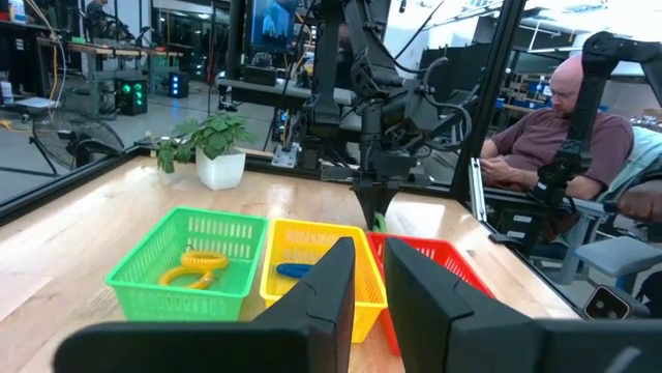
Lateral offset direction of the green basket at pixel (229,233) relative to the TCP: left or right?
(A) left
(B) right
A
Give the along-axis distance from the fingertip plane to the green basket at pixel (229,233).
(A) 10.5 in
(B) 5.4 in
A
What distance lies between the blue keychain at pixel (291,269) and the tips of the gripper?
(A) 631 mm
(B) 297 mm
B
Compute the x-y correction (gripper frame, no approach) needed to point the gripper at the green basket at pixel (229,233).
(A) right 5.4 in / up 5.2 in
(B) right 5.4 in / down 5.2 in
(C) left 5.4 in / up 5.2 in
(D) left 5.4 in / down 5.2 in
D
